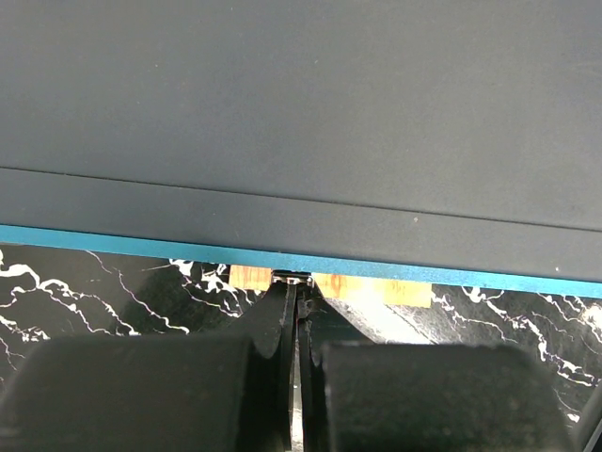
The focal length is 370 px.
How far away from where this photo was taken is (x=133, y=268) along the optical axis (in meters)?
0.391

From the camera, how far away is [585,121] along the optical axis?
4.53 inches

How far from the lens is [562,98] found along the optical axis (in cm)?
11.5

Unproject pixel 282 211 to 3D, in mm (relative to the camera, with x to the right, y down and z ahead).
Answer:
(-6, -5, 106)

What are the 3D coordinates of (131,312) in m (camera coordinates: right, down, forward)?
(-0.181, 0.087, 0.385)

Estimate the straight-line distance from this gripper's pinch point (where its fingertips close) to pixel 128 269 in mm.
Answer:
304

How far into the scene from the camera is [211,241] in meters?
0.104

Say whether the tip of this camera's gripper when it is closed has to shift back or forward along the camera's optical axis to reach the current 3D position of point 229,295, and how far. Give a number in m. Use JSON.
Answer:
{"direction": "forward", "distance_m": 0.248}

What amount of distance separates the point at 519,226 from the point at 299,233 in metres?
0.068

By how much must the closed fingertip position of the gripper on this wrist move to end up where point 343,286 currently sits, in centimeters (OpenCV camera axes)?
(4.7, 4.3, 25.1)

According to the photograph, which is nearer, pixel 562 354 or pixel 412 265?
pixel 412 265

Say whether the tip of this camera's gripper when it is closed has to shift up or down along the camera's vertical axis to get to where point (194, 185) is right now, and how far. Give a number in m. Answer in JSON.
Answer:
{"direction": "up", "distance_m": 0.032}

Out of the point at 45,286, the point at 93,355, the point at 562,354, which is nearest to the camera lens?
the point at 93,355

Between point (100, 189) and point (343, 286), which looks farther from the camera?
point (343, 286)

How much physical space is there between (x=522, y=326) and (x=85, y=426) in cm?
49.1

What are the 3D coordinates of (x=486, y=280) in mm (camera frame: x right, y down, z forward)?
(56, 16, 112)

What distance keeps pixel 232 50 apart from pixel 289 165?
0.123 ft

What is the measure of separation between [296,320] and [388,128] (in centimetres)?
6.2

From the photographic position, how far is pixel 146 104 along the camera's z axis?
104 mm

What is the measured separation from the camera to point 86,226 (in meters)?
0.101

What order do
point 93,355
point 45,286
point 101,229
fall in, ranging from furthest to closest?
point 45,286
point 101,229
point 93,355

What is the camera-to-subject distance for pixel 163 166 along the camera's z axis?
0.104m

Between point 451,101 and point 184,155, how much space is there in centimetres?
8.2

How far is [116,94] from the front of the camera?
4.07 inches

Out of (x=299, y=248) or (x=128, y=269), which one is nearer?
(x=299, y=248)

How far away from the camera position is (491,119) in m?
0.112

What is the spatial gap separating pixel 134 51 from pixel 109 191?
4.1 centimetres
